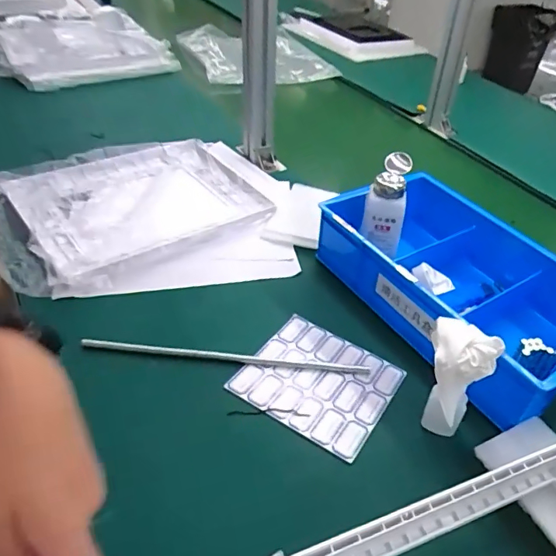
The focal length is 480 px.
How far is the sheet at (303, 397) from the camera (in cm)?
51.2
